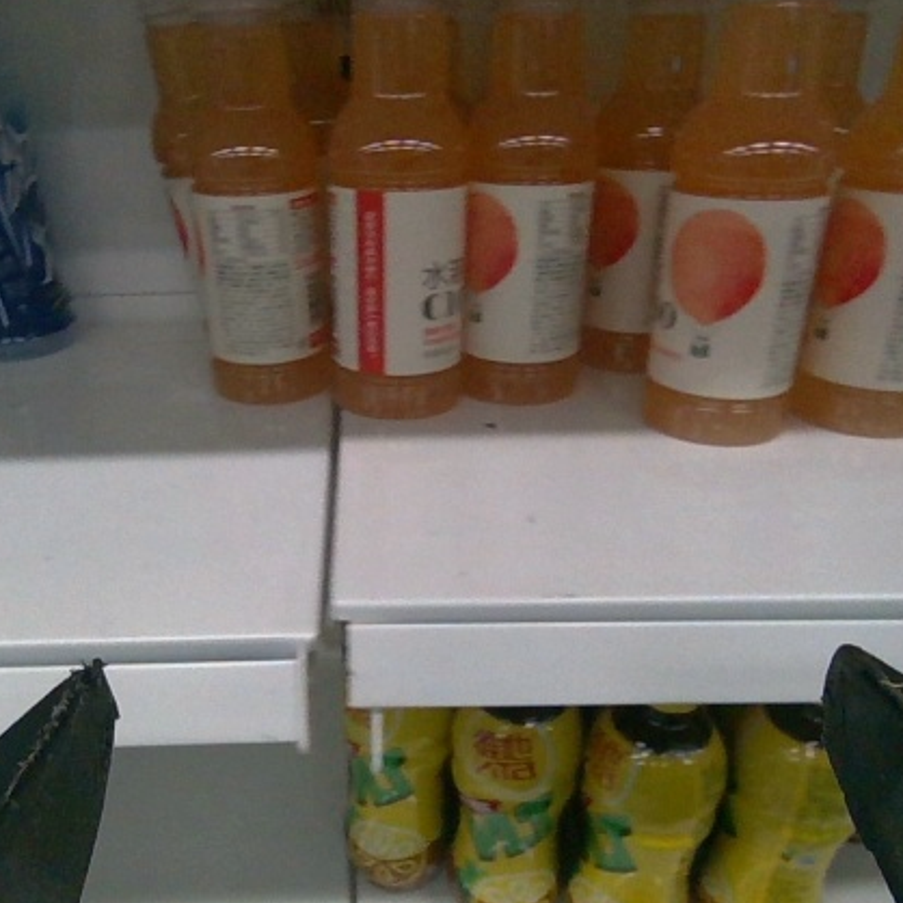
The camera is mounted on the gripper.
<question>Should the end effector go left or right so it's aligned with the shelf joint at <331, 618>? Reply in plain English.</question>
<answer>Compared with the jaws, the shelf joint at <331, 618> is off to the left.</answer>
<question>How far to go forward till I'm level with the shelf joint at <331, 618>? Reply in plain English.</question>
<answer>The forward offset of the shelf joint at <331, 618> from the gripper's fingertips along the tool axis is 164 mm.</answer>
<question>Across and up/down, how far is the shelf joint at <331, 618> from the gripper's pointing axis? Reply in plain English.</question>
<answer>To line the gripper up with the shelf joint at <331, 618> in its own frame, it should move 26 mm to the left and 115 mm down.</answer>
